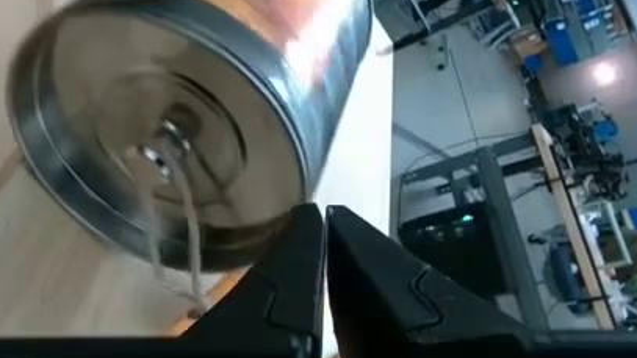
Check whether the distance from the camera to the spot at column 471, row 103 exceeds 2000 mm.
yes

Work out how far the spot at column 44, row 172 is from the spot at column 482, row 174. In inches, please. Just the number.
113.5

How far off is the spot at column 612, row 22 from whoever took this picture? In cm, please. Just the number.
450.4

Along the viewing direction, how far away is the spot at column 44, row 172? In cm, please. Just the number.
16.9

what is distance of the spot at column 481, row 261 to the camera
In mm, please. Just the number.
2627

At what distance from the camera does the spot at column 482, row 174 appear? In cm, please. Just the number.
287.4

